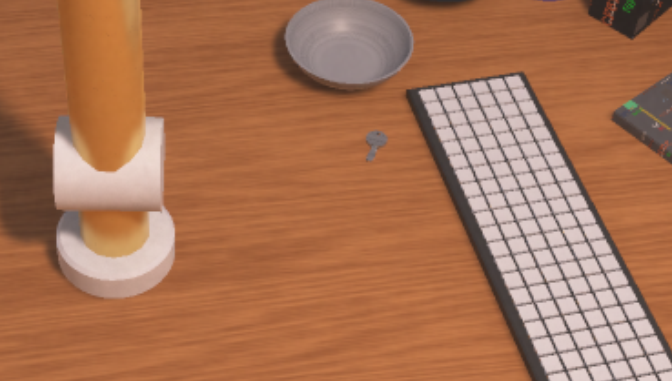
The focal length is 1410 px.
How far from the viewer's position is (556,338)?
129.0 cm

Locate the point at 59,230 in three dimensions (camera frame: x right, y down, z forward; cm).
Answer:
(-25.8, 3.8, 130.7)

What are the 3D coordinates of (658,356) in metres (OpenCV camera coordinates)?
(0.284, 0.146, 1.285)

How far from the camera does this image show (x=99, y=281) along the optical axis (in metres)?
1.280

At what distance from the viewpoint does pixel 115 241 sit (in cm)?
127.2

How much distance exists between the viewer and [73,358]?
1255mm

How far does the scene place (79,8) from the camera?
1057mm

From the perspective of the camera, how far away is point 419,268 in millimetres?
1352

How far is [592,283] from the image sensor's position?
133.4cm

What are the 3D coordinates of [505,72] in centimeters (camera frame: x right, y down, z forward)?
(18.1, -12.7, 153.9)

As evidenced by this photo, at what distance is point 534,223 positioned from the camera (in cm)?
137.8

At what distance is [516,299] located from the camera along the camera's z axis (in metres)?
1.315
